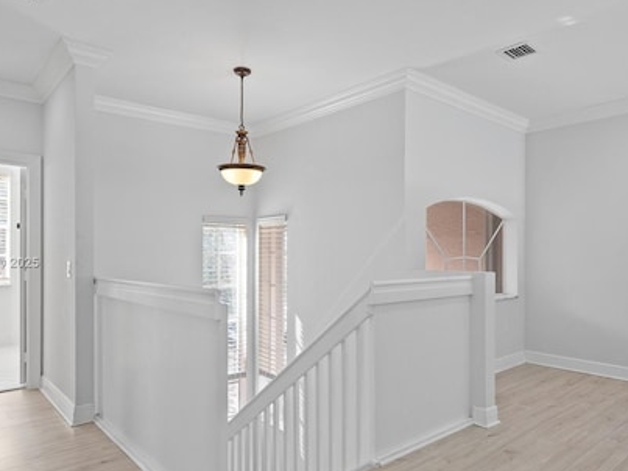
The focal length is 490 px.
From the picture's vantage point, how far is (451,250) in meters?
5.00

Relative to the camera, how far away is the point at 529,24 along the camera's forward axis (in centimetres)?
336

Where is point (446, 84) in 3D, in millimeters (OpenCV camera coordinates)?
(1249, -1399, 4575)

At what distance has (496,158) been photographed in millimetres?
5309

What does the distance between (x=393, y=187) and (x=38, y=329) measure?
3.65m

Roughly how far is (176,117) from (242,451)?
3.89m

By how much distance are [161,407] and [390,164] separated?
279 centimetres

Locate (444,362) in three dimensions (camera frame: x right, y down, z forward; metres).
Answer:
(0.90, 0.87, 3.25)

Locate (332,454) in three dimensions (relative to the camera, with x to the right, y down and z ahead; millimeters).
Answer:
(116, 1317, 2843)

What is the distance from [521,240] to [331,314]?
2465 mm

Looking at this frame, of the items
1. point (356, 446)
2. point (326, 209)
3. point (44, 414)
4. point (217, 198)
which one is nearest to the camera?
point (356, 446)

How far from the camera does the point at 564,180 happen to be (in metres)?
5.35

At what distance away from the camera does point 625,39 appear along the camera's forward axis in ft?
11.7

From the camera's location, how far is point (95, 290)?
12.7 feet

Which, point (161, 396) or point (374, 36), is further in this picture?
point (374, 36)

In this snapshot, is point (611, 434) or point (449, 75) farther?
point (449, 75)

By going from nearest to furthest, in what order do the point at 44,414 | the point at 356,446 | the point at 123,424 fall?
the point at 356,446 < the point at 123,424 < the point at 44,414

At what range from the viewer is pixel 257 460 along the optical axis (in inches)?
123

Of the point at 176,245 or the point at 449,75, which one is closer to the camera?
the point at 449,75

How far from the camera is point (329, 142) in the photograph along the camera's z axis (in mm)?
5161

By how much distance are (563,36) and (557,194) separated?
2298mm

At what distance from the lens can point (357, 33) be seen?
361 centimetres

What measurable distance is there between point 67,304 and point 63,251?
463 millimetres
